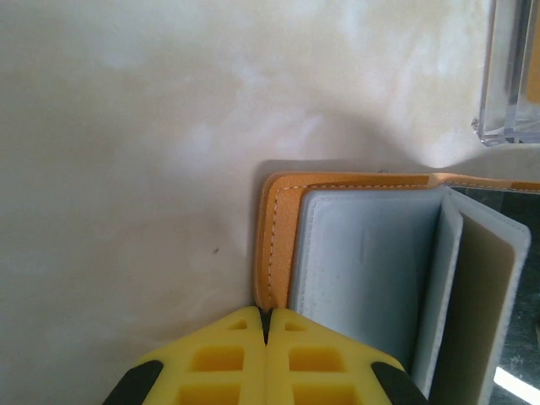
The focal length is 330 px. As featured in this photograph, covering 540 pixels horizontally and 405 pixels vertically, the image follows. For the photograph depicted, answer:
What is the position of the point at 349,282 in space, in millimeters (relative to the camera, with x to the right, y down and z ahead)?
(24, 22, 93)

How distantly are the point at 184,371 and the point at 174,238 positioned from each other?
0.029 metres

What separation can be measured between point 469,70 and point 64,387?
0.494 ft

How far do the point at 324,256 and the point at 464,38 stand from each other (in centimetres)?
8.8

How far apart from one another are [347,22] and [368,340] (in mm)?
91

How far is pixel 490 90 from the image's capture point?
0.398ft

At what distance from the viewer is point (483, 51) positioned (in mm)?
115

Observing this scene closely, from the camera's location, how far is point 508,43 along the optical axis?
0.387 feet

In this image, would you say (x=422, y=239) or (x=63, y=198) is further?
(x=422, y=239)

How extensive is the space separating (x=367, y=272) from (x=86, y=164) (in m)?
0.076

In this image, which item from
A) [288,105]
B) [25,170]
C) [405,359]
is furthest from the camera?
[405,359]

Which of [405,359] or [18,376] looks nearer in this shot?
[18,376]

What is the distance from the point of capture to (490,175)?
135mm

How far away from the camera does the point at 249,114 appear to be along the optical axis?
79 mm

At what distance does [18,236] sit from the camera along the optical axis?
0.206 feet

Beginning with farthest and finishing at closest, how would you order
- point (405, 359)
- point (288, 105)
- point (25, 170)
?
point (405, 359) > point (288, 105) > point (25, 170)

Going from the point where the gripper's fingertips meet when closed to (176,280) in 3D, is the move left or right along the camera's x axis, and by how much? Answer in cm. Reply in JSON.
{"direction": "left", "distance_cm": 2.2}

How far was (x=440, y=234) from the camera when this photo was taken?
0.323 feet

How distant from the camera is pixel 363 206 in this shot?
89 mm

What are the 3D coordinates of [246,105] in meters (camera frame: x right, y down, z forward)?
(-0.004, -0.024, 0.078)

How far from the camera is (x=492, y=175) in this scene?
5.35 inches

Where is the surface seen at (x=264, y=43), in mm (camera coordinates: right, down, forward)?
(0, -38, 77)

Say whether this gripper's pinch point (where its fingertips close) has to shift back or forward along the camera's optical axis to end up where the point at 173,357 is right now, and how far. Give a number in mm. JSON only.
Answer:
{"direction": "back", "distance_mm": 29}

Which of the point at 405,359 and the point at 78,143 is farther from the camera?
the point at 405,359

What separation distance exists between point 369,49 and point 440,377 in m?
0.100

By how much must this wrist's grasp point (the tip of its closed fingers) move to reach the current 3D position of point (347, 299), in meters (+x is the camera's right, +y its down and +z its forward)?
(0.023, -0.008, 0.000)

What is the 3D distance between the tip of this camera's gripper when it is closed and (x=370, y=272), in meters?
0.033
